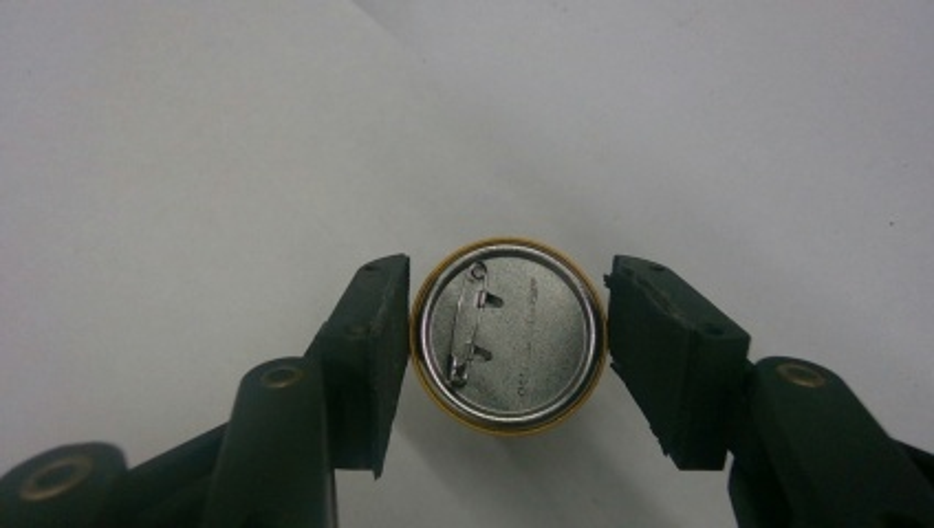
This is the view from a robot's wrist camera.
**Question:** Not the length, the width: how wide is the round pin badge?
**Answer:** approx. 0.039 metres

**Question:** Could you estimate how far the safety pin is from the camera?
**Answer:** approx. 0.098 metres

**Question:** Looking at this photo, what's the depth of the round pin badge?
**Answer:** approx. 0.097 metres

